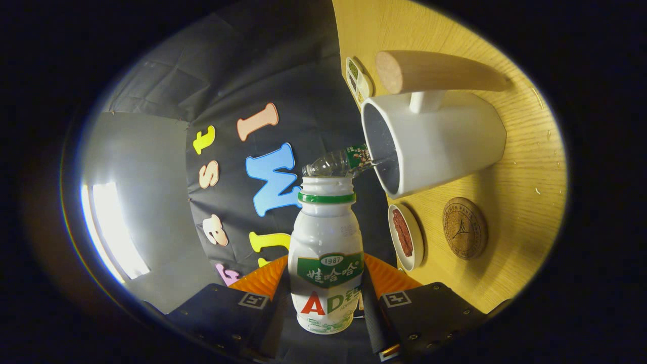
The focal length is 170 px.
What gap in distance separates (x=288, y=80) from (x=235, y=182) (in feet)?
2.632

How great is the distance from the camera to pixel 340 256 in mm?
93

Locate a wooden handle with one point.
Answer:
[440,70]

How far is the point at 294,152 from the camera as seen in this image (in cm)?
80.9

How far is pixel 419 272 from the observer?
10.01 inches

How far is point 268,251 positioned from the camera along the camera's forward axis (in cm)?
80.9

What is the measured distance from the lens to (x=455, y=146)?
5.8 centimetres

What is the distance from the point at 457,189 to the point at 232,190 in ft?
3.356

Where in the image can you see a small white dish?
(407, 235)

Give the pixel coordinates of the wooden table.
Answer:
(521, 167)

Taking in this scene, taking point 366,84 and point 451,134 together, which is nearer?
point 451,134

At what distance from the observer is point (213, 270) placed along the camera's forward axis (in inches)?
35.40

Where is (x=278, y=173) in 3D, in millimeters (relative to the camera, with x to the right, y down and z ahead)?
(-254, -86, 820)

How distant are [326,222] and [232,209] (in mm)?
969

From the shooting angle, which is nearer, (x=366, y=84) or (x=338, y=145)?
(x=366, y=84)

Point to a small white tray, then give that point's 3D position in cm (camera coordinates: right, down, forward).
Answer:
(359, 80), at (7.6, -30.2, 31.9)

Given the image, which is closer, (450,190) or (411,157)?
(411,157)

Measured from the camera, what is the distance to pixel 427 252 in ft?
0.721

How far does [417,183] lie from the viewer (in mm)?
67

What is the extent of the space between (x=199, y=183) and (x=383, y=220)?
1228mm

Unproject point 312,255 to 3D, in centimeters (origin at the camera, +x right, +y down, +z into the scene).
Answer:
(-1.0, 4.6, 9.2)

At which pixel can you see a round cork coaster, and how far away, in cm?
(465, 228), 11.6 cm

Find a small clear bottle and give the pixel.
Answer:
(336, 163)
